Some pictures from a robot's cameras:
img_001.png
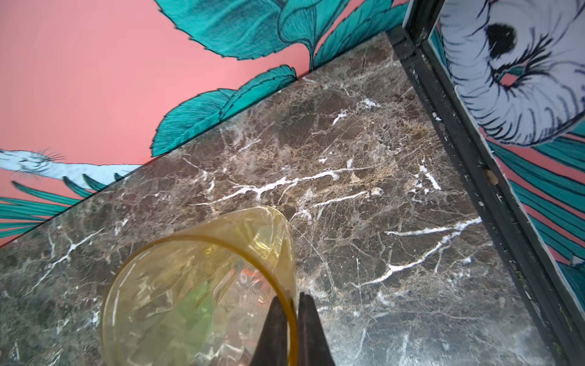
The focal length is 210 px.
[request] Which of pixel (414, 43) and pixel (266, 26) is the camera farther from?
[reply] That's pixel (414, 43).
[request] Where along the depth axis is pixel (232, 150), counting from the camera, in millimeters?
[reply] Its depth is about 380 millimetres.
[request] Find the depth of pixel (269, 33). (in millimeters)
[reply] 286 millimetres.
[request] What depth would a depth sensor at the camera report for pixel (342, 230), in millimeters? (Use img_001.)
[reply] That's 312 millimetres.
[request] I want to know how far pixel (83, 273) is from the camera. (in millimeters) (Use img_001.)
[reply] 451 millimetres or so.
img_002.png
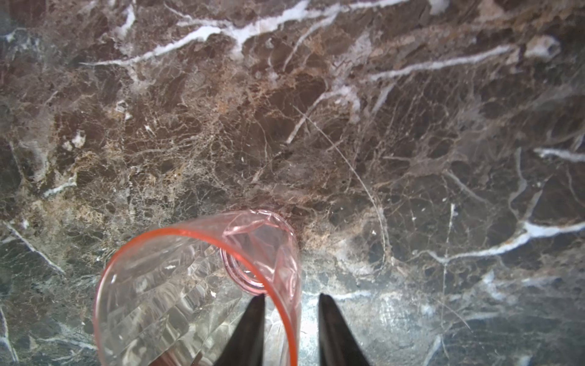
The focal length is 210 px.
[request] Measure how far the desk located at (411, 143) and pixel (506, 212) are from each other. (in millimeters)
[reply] I'd say 72 millimetres.
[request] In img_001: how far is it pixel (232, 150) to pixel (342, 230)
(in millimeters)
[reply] About 234 millimetres, straight-line.
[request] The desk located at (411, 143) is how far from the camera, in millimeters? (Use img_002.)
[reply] Approximately 138 millimetres.
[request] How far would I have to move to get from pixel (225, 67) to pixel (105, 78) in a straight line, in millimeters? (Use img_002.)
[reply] 110 millimetres
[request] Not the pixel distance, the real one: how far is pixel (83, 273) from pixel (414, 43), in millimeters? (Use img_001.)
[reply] Roughly 779 millimetres in a straight line.
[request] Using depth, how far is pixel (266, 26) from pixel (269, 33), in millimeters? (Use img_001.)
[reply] 11 millimetres or so.
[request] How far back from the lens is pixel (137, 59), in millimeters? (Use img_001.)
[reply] 258 millimetres from the camera.
